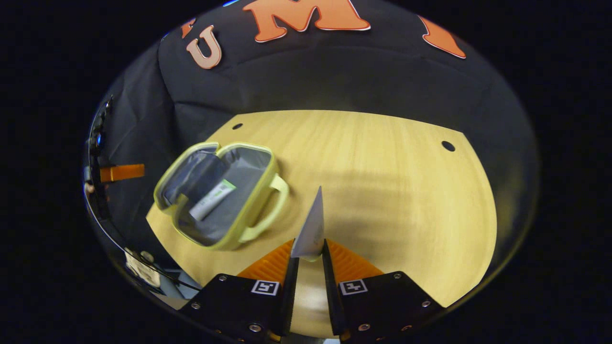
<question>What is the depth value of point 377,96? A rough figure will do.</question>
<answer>0.43 m.</answer>
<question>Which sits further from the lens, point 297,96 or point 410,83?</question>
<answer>Point 297,96.</answer>
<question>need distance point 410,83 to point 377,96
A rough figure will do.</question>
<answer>0.14 m.</answer>
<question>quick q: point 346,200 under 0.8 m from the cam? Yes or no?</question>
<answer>Yes.</answer>
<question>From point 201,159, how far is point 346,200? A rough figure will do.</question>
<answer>0.51 m.</answer>
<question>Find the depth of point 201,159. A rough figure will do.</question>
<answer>0.46 m.</answer>
